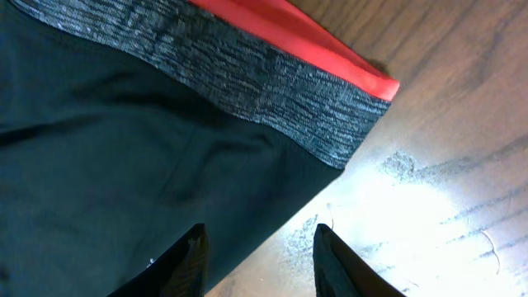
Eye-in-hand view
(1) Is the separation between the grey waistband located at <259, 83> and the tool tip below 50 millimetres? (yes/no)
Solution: No.
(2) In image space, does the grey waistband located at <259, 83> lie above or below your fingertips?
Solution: Above.
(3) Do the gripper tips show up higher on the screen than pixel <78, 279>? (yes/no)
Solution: Yes.
